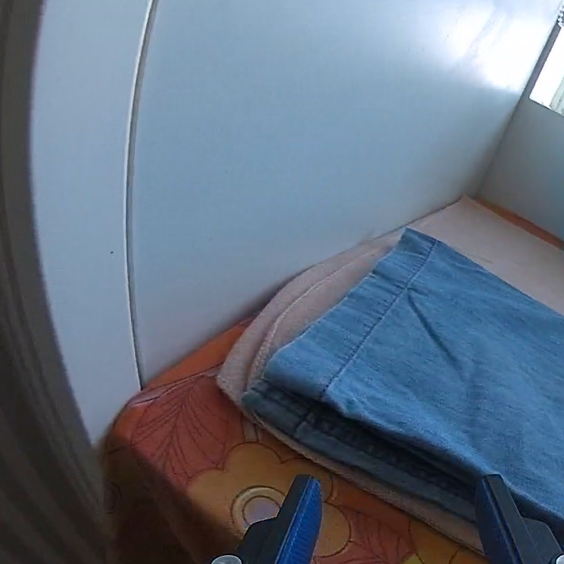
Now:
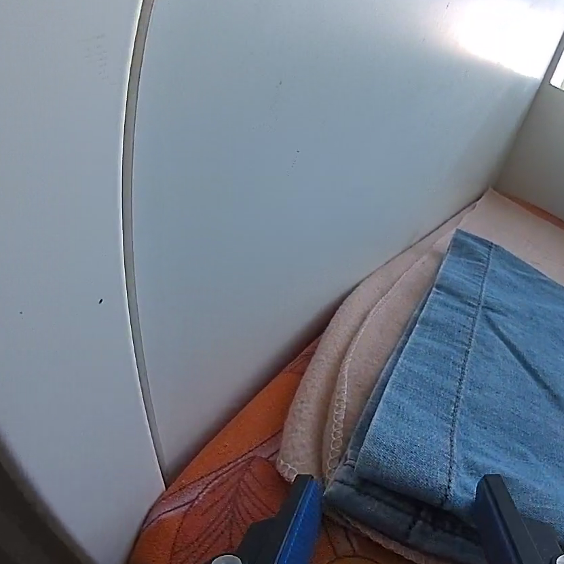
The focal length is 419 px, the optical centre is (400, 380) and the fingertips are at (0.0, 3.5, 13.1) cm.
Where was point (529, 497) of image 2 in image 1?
[393, 424]
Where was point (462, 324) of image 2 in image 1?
[384, 299]
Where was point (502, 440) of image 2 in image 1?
[388, 380]
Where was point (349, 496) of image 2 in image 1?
[257, 399]
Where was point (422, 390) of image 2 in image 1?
[329, 339]
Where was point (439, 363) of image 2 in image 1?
[351, 324]
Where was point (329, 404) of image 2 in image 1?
[260, 344]
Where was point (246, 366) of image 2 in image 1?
[206, 315]
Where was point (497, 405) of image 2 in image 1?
[391, 356]
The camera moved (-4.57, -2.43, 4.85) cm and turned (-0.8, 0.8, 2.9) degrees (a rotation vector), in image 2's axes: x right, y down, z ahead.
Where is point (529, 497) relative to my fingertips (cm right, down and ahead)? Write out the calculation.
Same point in image 1: (393, 424)
Lens distortion: small
Corrected for the turn = (393, 424) rotated by (0.8, -0.8, -2.9) degrees = (389, 419)
Shift in x = 389 − 529 = -140 px
Pixels from centre = 389 − 400 = -11 px
Depth = (focal length × move right − pixels from centre × move ahead) ÷ shift = (419 × (-4.57) − (-11) × 4.85) ÷ (-140) = (-1914.83 − (-53.35)) ÷ (-140) = -1861.48 ÷ (-140) = 13.3 cm
Right of the camera ≈ 4.4 cm
Down from the camera ≈ 4.0 cm
From the fingertips = (right, down, depth) − fingertips = (4.4, 4.0, 13.3) − (0.0, 3.5, 13.1) = (4.4, 0.5, 0.2) cm
Between the fingers? maybe
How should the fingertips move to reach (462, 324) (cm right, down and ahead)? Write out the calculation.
Same point in image 1: (384, 299)
Lens distortion: small
Corrected for the turn = (384, 299) rotated by (0.8, -0.8, -2.9) degrees = (374, 294)
Shift in x = 374 − 462 = -88 px
Pixels from centre = 374 − 400 = -26 px
Depth = (focal length × move right − pixels from centre × move ahead) ÷ shift = (419 × (-4.57) − (-26) × 4.85) ÷ (-88) = (-1914.83 − (-126.1)) ÷ (-88) = -1788.73 ÷ (-88) = 20.3 cm
Right of the camera = (x − centre x) × depth ÷ focal length = (462 − 400) × 20.3 ÷ 419 = 3.0 cm
Down from the camera = (y − centre y) × depth ÷ focal length = (324 − 380) × 20.3 ÷ 419 = -2.7 cm
From the fingertips = (right, down, depth) − fingertips = (3.0, -2.7, 20.3) − (0.0, 3.5, 13.1) = (3.0, -6.2, 7.2) cm
Between the fingers? no
